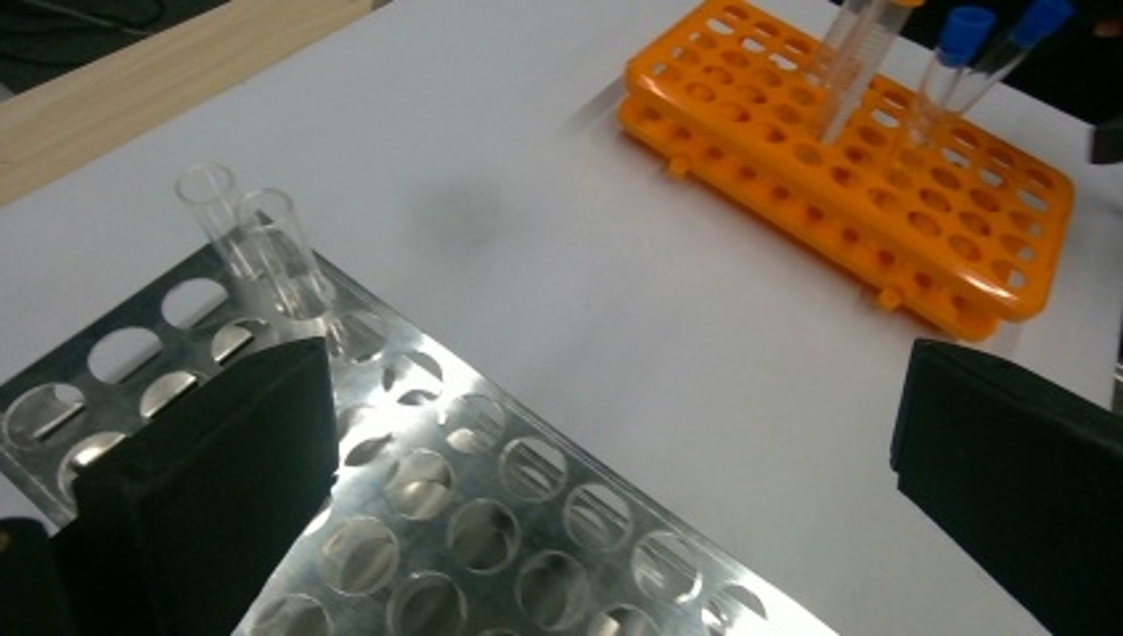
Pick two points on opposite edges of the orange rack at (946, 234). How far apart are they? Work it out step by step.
Real span ≈ 24.0 cm
Opposite edges: (636, 57), (1050, 282)
Apparent span = √((1050 - 636)² + (282 - 57)²) = 471 px
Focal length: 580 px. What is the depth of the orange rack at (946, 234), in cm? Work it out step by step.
Depth = focal length · real span / apparent span = 580 · 24.0 / 471 = 29.6 cm
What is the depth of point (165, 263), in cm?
26.7
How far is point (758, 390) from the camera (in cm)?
28.0
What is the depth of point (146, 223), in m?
0.277
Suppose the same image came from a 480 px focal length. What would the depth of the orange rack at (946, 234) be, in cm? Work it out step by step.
Depth = focal length · real span / apparent span = 480 · 24.0 / 471 = 24.5 cm
